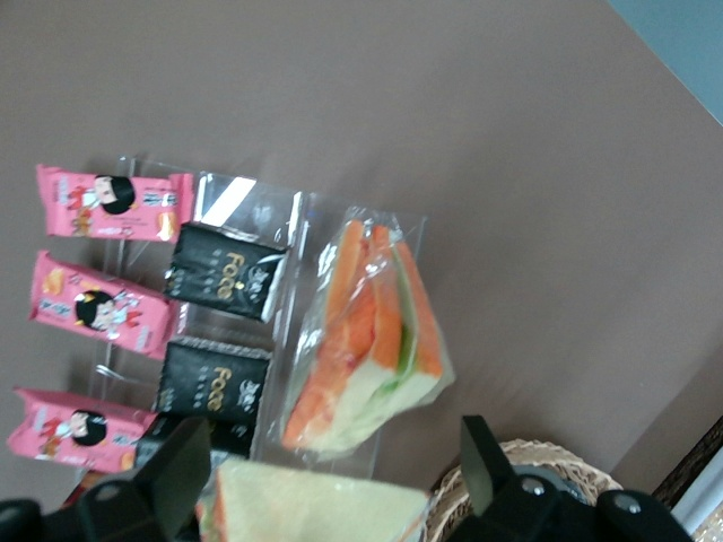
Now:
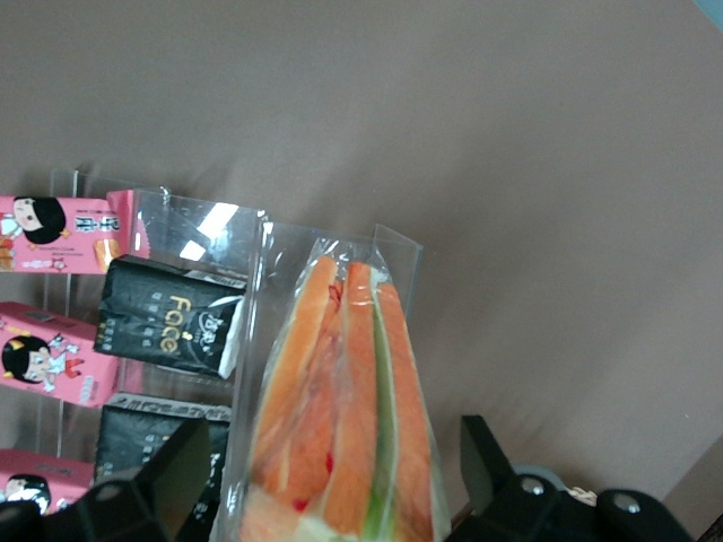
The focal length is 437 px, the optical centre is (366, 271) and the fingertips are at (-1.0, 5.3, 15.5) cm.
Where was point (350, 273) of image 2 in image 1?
[374, 233]
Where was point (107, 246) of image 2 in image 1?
[167, 218]
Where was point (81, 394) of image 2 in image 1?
[137, 342]
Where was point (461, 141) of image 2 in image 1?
[457, 145]
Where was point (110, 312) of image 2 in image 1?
[179, 264]
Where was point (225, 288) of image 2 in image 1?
[270, 249]
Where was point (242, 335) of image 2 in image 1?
[281, 288]
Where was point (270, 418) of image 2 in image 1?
[330, 309]
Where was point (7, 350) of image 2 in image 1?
[80, 302]
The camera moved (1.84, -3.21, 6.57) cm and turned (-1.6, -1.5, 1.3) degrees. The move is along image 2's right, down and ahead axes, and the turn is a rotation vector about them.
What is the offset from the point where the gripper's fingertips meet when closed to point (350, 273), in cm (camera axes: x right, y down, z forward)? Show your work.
Match in image 1: (374, 233)
Lens distortion: small
With the camera's turn undone = (374, 233) rotated by (1.6, 1.5, -1.3) degrees = (384, 220)
Parallax in y = 220 − 273 = -53 px
Pixels from centre = 220 − 271 = -51 px
Depth = (focal length × move down − pixels from centre × move ahead) ÷ parallax = (437 × (-3.21) − (-51) × 6.57) ÷ (-53) = (-1402.77 − (-335.07)) ÷ (-53) = -1067.7 ÷ (-53) = 20.1 cm
Right of the camera = (x − centre x) × depth ÷ focal length = (350 − 366) × 20.1 ÷ 437 = -0.7 cm
Down from the camera = (y − centre y) × depth ÷ focal length = (273 − 271) × 20.1 ÷ 437 = 0.1 cm
From the fingertips = (right, down, depth) − fingertips = (-0.7, 0.1, 20.1) − (-1.0, 5.3, 15.5) = (0.3, -5.2, 4.6) cm
Would closing now pinch that exact spot? no
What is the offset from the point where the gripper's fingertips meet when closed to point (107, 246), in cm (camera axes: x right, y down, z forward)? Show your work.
Match in image 1: (167, 218)
Lens distortion: small
With the camera's turn undone = (167, 218) rotated by (1.6, 1.5, -1.3) degrees = (179, 211)
Parallax in x = 179 − 107 = 72 px
Pixels from centre = 179 − 366 = -187 px
Depth = (focal length × move right − pixels from centre × move ahead) ÷ parallax = (437 × 1.84 − (-187) × 6.57) ÷ 72 = (804.08 − (-1228.59)) ÷ 72 = 2032.67 ÷ 72 = 28.2 cm
Right of the camera ≈ -16.9 cm
Down from the camera ≈ -1.6 cm
From the fingertips = (right, down, depth) − fingertips = (-16.9, -1.6, 28.2) − (-1.0, 5.3, 15.5) = (-15.9, -6.9, 12.7) cm
Would closing now pinch that exact spot? no
